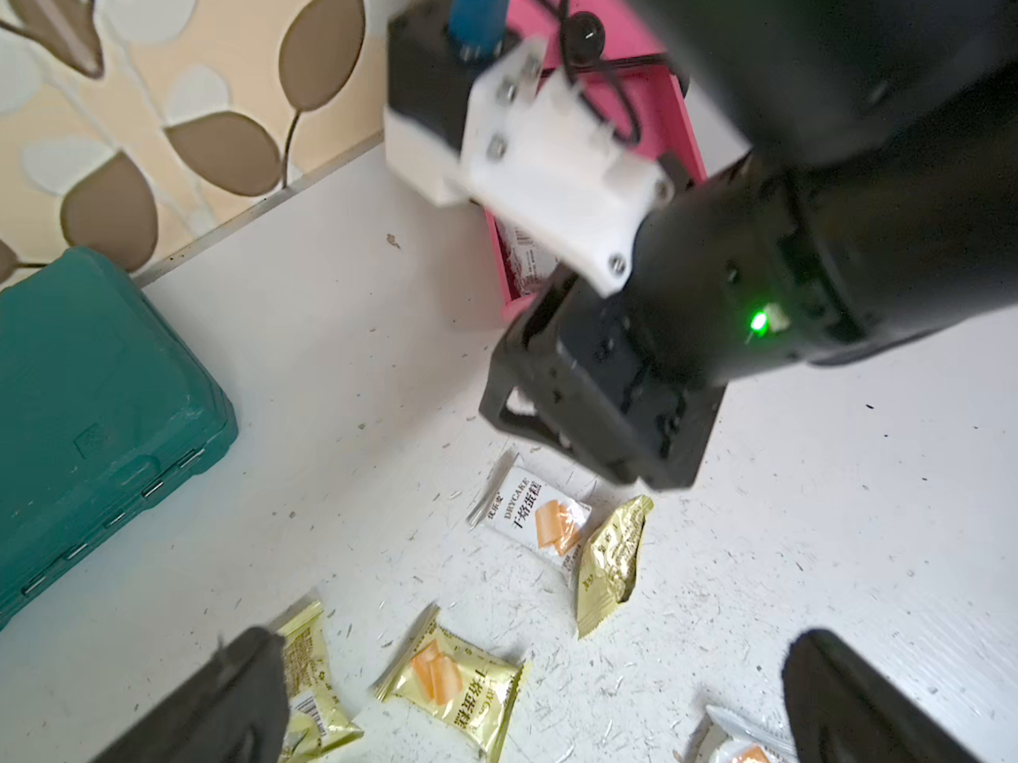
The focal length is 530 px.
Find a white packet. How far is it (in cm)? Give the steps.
Position in the image: (534, 514)
Opposite edges: (523, 545), (556, 489)
Apparent size = √((556 - 523)² + (545 - 489)²) = 65 px
Actual size ≈ 3.9 cm
Depth = focal length × actual size / apparent size = 530 × 3.9 / 65 = 31.8 cm
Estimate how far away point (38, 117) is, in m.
0.358
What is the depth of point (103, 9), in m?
0.351
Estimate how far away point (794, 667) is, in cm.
9.3
